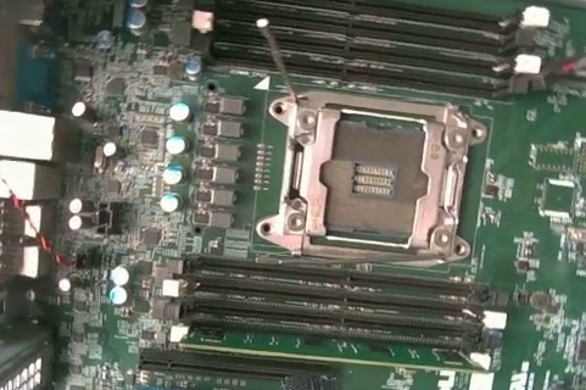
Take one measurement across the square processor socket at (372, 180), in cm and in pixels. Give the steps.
True span: about 8.4 cm
Edge pixels: (284, 171), (461, 189)
Span in the image = sqrt((461 - 284)^2 + (189 - 171)^2) = 178 px
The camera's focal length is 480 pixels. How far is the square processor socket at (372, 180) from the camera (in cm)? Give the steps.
Distance from the camera = focal length * true span / span in the image = 480 * 8.4 / 178 = 22.7 cm
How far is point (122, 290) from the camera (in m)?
0.22
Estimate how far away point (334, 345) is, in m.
0.23
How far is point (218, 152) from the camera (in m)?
0.22
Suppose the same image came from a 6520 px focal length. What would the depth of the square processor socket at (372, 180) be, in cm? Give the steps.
Distance from the camera = focal length * true span / span in the image = 6520 * 8.4 / 178 = 307.7 cm
